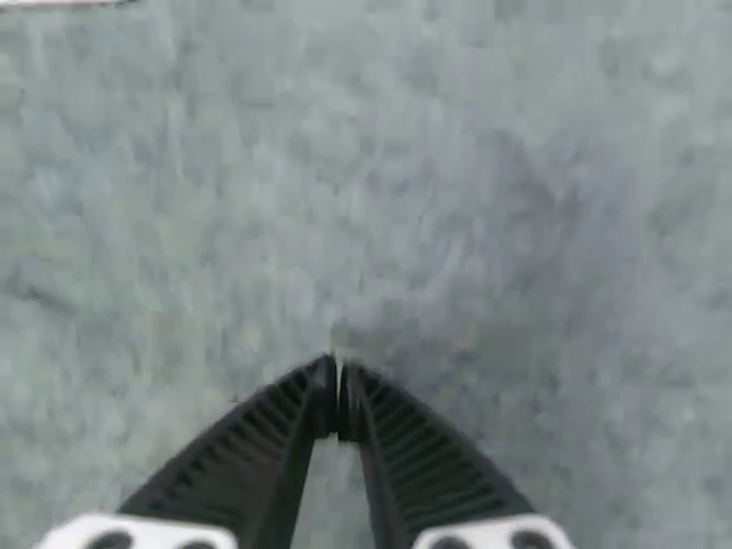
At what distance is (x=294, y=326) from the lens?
0.155 metres

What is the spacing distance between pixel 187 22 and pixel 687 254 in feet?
0.620

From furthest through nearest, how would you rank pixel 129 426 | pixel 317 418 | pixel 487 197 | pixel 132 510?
1. pixel 487 197
2. pixel 129 426
3. pixel 317 418
4. pixel 132 510

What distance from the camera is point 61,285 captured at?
15.4cm

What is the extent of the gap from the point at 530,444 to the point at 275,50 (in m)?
0.155

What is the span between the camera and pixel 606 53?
19.2cm

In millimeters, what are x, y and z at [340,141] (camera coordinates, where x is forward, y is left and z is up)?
(174, 12, 45)

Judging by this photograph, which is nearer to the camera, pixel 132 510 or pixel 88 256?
pixel 132 510

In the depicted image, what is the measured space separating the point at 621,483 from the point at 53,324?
0.560ft

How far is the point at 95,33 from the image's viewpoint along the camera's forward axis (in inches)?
7.07

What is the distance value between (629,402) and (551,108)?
0.335ft

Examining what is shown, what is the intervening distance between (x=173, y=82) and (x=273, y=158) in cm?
4.4

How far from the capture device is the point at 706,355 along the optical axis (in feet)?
0.528

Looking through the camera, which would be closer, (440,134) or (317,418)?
(317,418)

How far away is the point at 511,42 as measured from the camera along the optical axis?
191 millimetres

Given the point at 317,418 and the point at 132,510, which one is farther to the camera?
the point at 317,418

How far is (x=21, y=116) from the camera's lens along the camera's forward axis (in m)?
0.169

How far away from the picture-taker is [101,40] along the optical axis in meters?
0.179

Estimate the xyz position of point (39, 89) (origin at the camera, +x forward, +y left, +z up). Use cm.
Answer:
(17.2, 11.3, 6.2)

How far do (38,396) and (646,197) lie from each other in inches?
7.80

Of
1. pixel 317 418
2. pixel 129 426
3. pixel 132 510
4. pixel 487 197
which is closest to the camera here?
pixel 132 510

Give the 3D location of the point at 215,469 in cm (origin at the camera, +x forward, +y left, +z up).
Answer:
(8.8, 2.7, -3.3)

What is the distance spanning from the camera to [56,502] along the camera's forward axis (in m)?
0.138
